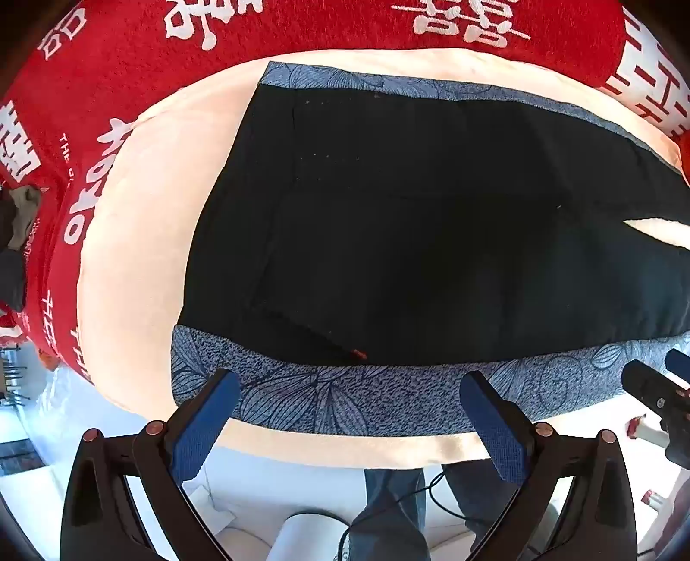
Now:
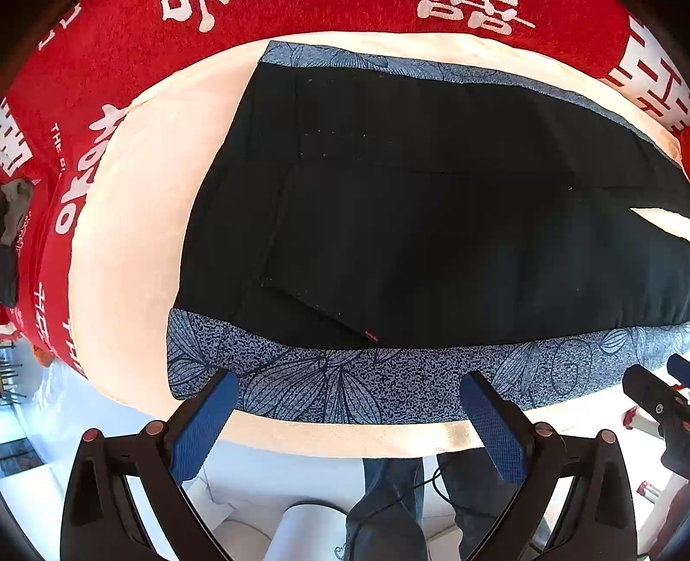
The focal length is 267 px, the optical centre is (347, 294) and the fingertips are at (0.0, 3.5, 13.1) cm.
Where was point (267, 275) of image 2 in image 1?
[262, 298]
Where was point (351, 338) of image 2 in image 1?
[340, 356]
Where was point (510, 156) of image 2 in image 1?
[501, 176]
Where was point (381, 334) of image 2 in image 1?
[369, 352]
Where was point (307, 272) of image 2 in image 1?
[299, 294]
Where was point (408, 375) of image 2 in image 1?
[394, 391]
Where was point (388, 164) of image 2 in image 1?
[380, 188]
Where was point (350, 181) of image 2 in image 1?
[342, 205]
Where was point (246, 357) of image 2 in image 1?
[244, 371]
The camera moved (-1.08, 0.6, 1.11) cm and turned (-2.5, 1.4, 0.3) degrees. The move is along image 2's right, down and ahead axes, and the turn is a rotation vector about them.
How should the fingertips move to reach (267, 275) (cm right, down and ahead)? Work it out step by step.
In image 1: (262, 298)
Lens distortion: small
Without the rotation = (262, 298) rotated by (2.5, -1.4, -0.3) degrees = (255, 287)
Shift in x = 255 - 267 = -12 px
Pixels from centre = 255 - 347 = -92 px
Depth = (focal length · move right - pixels from centre · move ahead) / shift = (267 · (-1.08) - (-92) · 1.11) / (-12) = (-288.36 - (-102.12)) / (-12) = -186.24 / (-12) = 15.5 cm
Right of the camera ≈ -4.8 cm
Down from the camera ≈ -1.1 cm
From the fingertips = (right, down, depth) - fingertips = (-4.8, -1.1, 15.5) - (0.0, 3.5, 13.1) = (-4.8, -4.6, 2.4) cm
Between the fingers? no
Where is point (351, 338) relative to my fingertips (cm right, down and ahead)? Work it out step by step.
In image 1: (340, 356)
Lens distortion: small
Without the rotation = (340, 356) rotated by (2.5, -1.4, -0.3) degrees = (334, 344)
Shift in x = 334 - 351 = -17 px
Pixels from centre = 334 - 347 = -13 px
Depth = (focal length · move right - pixels from centre · move ahead) / shift = (267 · (-1.08) - (-13) · 1.11) / (-17) = (-288.36 - (-14.43)) / (-17) = -273.93 / (-17) = 16.1 cm
Right of the camera = (x - centre x) · depth / focal length = (351 - 347) · 16.1 / 267 = 0.2 cm
Down from the camera = (y - centre y) · depth / focal length = (338 - 294) · 16.1 / 267 = 2.7 cm
From the fingertips = (right, down, depth) - fingertips = (0.2, 2.7, 16.1) - (0.0, 3.5, 13.1) = (0.2, -0.8, 3.0) cm
Between the fingers? no
